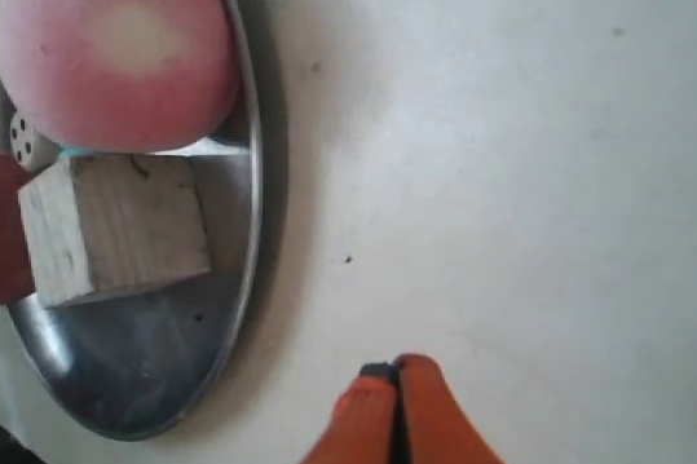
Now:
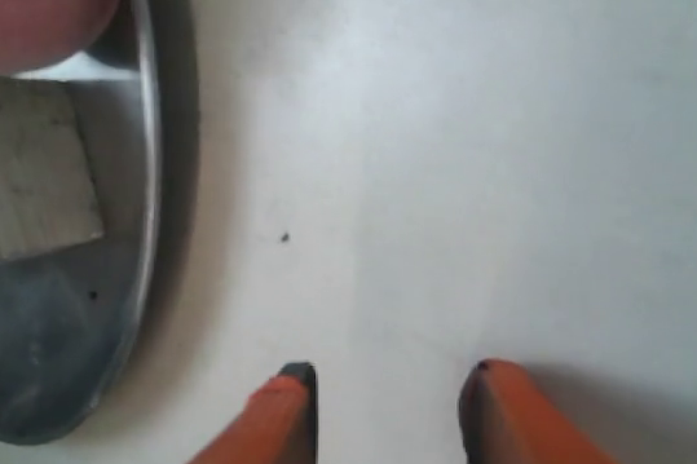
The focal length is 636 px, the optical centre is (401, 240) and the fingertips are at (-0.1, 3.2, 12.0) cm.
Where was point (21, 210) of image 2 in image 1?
[154, 249]
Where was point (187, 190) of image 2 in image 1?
[277, 230]
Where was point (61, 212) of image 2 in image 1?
[181, 252]
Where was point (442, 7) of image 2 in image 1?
[461, 91]
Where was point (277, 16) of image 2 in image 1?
[346, 102]
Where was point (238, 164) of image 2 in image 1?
[316, 209]
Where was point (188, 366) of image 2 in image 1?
[272, 368]
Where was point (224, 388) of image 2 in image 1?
[300, 385]
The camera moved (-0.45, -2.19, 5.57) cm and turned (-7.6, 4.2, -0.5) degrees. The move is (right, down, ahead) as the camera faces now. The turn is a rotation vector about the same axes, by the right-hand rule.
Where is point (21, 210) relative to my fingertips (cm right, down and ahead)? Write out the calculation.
Match in image 1: (154, 249)
Lens distortion: small
Without the rotation = (154, 249) rotated by (7.6, -4.2, 0.5) degrees = (97, 161)
Disparity in x = 97 - 21 = 76 px
Pixels from centre = 97 - 401 = -304 px
Depth = (focal length * move right - pixels from centre * move ahead) / disparity = (636 * (-0.45) - (-304) * 5.57) / 76 = (-286.2 - (-1693.28)) / 76 = 1407.08 / 76 = 18.5 cm
Right of the camera = (x - centre x) * depth / focal length = (21 - 401) * 18.5 / 636 = -11.1 cm
Down from the camera = (y - centre y) * depth / focal length = (210 - 240) * 18.5 / 636 = -0.9 cm
From the fingertips = (right, down, depth) - fingertips = (-11.1, -0.9, 18.5) - (-0.1, 3.2, 12.0) = (-11.0, -4.1, 6.5) cm
Would the fingertips close on that exact spot? no
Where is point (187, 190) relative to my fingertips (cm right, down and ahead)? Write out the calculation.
Match in image 1: (277, 230)
Lens distortion: small
Without the rotation = (277, 230) rotated by (7.6, -4.2, 0.5) degrees = (227, 143)
Disparity in y = 143 - 190 = -47 px
Pixels from centre = 143 - 240 = -97 px
Depth = (focal length * move down - pixels from centre * move ahead) / disparity = (636 * (-2.19) - (-97) * 5.57) / (-47) = (-1392.84 - (-540.29)) / (-47) = -852.55 / (-47) = 18.1 cm
Right of the camera = (x - centre x) * depth / focal length = (187 - 401) * 18.1 / 636 = -6.1 cm
Down from the camera = (y - centre y) * depth / focal length = (190 - 240) * 18.1 / 636 = -1.4 cm
From the fingertips = (right, down, depth) - fingertips = (-6.1, -1.4, 18.1) - (-0.1, 3.2, 12.0) = (-6.0, -4.6, 6.1) cm
Would the fingertips close on that exact spot? no
